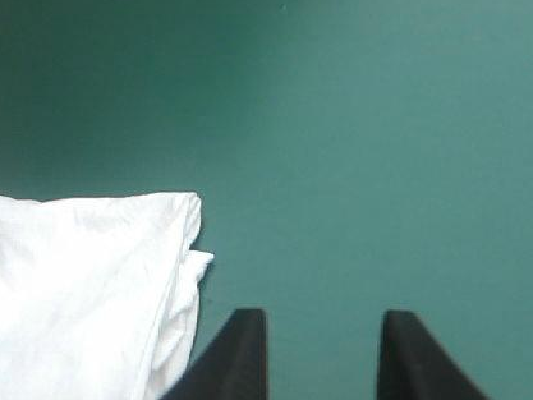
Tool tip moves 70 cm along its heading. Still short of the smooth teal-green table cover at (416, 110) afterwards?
No
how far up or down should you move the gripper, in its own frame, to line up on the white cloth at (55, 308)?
Down 12.2 cm
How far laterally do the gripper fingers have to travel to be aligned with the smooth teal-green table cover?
Right 7.0 cm
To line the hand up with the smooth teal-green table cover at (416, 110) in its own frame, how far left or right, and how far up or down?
Right 7.0 cm, down 3.6 cm
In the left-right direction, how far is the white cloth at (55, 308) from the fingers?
Left 15.4 cm
